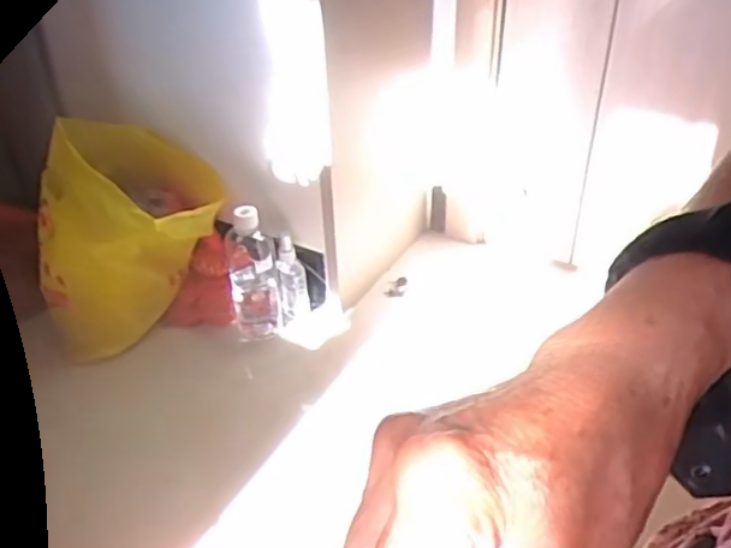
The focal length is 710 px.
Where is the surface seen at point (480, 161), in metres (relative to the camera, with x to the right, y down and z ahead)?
(0.190, -0.186, 1.169)

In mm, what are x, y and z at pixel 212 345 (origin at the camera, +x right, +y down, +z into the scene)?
(-219, 102, 1009)

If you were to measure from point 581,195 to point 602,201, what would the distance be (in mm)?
32

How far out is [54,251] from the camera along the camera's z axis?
38.19 inches

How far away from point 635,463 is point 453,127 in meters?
1.00

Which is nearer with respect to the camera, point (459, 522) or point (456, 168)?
point (459, 522)

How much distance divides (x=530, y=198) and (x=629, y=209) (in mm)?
139

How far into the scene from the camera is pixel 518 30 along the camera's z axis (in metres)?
0.94

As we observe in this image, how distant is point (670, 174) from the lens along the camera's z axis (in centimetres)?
95.8

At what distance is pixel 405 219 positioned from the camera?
1.22 metres

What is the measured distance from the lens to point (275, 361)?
997 mm

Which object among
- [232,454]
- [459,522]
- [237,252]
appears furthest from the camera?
[237,252]

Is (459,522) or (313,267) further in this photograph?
(313,267)

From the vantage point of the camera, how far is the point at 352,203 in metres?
1.17

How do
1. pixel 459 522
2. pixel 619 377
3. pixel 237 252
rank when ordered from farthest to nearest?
pixel 237 252 > pixel 619 377 > pixel 459 522

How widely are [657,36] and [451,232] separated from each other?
1.522 feet

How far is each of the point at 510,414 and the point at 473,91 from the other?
960 millimetres

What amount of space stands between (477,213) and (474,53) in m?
0.28

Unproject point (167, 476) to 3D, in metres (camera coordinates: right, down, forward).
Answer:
(-0.239, 0.245, 0.855)

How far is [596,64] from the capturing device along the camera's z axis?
0.94 meters

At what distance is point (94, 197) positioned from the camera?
903 mm

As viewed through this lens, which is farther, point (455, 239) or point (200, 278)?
point (455, 239)

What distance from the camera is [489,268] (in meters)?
1.17
